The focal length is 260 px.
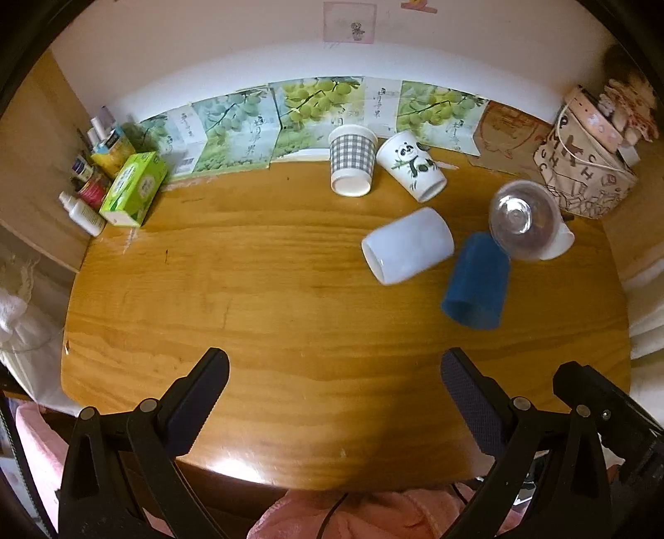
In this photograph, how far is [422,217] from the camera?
0.261 metres

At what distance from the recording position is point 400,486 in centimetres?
20.7

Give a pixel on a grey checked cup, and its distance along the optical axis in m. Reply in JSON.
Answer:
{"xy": [353, 160], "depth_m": 0.296}

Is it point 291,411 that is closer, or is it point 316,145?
point 291,411

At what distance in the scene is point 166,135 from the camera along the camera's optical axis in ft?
1.273

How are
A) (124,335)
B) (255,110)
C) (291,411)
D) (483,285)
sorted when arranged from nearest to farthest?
(483,285), (291,411), (124,335), (255,110)

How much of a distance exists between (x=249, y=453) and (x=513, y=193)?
0.417 m

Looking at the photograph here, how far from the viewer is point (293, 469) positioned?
0.222 meters

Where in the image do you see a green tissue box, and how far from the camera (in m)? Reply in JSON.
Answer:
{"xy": [133, 189], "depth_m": 0.306}

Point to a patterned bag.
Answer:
(585, 174)

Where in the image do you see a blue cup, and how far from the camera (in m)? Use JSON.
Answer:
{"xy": [477, 282], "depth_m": 0.230}

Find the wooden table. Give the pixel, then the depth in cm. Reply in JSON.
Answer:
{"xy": [291, 290], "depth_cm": 29.6}

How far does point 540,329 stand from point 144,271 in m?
0.586

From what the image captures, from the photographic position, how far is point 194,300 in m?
0.298

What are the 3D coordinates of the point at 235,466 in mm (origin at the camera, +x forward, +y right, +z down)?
(222, -115, 223)

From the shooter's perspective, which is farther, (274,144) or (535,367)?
(274,144)

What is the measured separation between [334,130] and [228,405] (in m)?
0.376

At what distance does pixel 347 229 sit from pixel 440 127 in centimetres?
28.4

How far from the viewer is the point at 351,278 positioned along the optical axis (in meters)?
0.298

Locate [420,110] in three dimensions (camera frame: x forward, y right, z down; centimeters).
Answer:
(35.2, 15.1, -28.7)

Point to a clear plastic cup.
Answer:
[523,218]

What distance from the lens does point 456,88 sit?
0.954 ft

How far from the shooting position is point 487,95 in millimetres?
286
